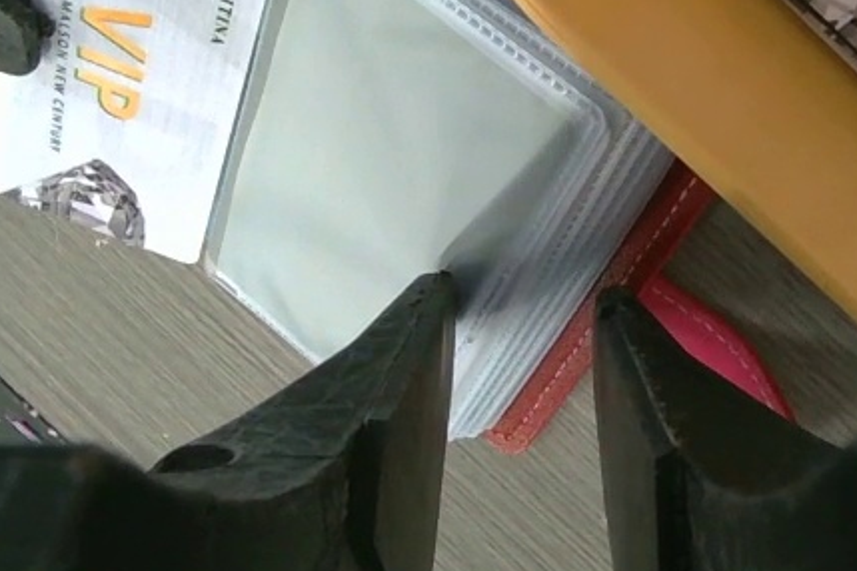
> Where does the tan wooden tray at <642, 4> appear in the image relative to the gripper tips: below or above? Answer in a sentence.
The tan wooden tray at <642, 4> appears above the gripper tips in the image.
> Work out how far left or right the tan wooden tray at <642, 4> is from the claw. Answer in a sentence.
To line the gripper up with the tan wooden tray at <642, 4>, it needs to move 14 mm to the right.
